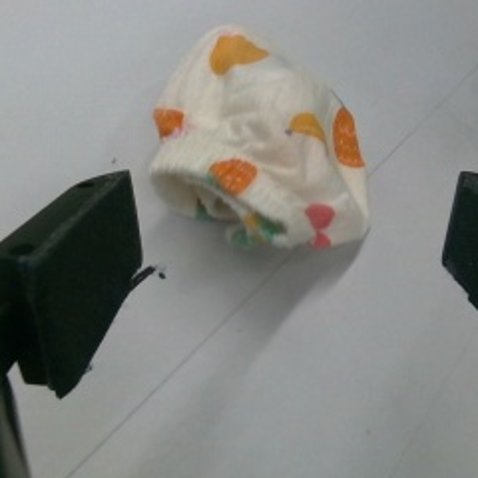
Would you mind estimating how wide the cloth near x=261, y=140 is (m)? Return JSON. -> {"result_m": 0.081}
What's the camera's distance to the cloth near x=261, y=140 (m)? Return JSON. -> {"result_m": 0.177}
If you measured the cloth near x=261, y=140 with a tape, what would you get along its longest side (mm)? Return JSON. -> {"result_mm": 120}
